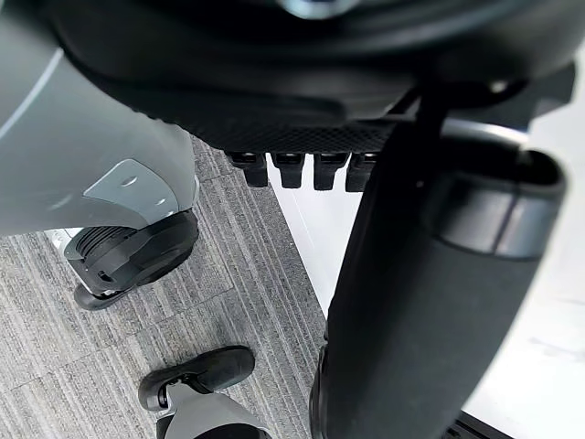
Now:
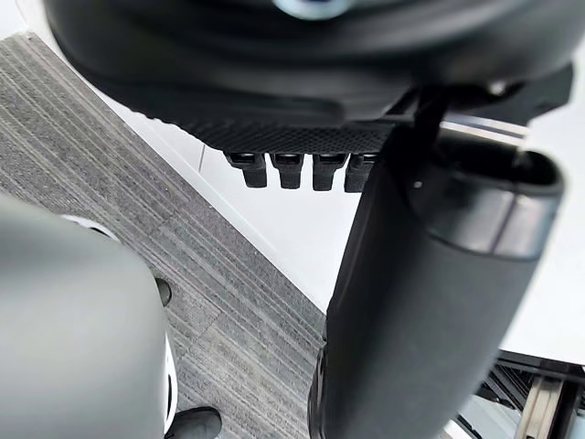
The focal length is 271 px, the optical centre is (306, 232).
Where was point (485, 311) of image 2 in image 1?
on the gripper
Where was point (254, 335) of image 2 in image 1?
[255, 326]
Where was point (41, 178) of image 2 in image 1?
hidden
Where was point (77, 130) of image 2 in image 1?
hidden
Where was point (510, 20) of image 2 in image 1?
on the gripper
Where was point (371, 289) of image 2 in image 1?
on the gripper
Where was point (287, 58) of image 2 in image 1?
on the gripper
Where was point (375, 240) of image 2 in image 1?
on the gripper
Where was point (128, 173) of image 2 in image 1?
hidden
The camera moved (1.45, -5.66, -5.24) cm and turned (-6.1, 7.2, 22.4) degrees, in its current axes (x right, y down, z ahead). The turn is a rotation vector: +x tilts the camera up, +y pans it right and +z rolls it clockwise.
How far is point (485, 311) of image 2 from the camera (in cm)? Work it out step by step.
Match in image 1: it moves with the camera, so can't triangulate
Estimated depth: about 4.2 cm
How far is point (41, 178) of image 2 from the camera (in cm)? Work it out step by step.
Match in image 1: hidden, so can't triangulate
Estimated depth: about 48.3 cm
